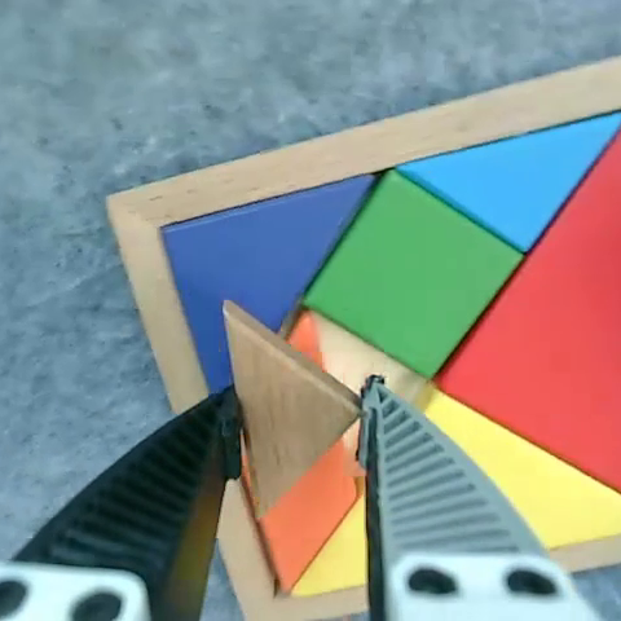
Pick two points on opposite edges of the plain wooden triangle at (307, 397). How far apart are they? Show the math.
Actual size ≈ 2.3 cm
Edges: (242, 409), (350, 390)
Apparent size = √((350 − 242)² + (409 − 390)²) = 110 px
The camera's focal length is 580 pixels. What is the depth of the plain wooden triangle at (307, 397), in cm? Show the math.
Depth = focal length × actual size ÷ apparent size = 580 × 2.3 ÷ 110 = 12.1 cm
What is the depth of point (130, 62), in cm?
13.0
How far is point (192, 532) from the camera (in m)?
0.09
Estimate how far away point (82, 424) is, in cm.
15.2
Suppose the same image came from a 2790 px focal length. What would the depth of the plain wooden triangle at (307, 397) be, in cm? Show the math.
Depth = focal length × actual size ÷ apparent size = 2790 × 2.3 ÷ 110 = 58.3 cm
